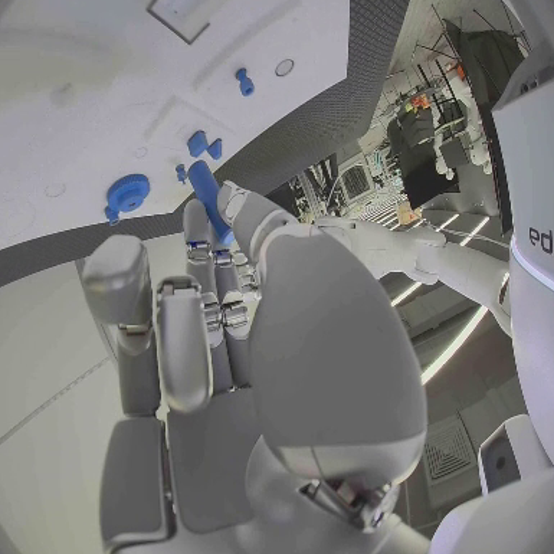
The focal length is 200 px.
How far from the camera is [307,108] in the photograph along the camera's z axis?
0.272m

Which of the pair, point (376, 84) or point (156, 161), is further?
point (376, 84)

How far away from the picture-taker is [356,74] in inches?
8.66

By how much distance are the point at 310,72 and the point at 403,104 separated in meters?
1.670

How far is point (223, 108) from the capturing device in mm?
183

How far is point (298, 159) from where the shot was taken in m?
0.497

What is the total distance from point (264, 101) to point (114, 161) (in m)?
0.186

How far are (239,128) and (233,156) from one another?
81 mm

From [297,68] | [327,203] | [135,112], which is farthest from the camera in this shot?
[327,203]

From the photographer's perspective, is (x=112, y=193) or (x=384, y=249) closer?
(x=112, y=193)

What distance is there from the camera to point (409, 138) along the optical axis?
50.30 inches

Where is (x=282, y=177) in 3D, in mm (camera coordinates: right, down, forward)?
(20, -256, 595)

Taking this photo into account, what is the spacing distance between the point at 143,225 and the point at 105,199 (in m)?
0.169

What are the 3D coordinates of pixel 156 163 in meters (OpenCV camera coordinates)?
(-0.156, -0.119, 0.206)

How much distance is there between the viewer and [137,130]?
0.139 m

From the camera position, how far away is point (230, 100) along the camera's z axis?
0.175m

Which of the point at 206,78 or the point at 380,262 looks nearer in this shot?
the point at 206,78

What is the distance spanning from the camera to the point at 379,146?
2.465 metres

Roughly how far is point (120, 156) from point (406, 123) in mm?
1899

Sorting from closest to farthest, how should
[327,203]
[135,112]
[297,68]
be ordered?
[135,112]
[297,68]
[327,203]

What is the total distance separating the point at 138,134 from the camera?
0.145 meters

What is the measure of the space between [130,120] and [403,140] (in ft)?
6.405

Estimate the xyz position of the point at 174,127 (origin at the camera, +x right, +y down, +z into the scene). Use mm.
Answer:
(-109, -129, 167)
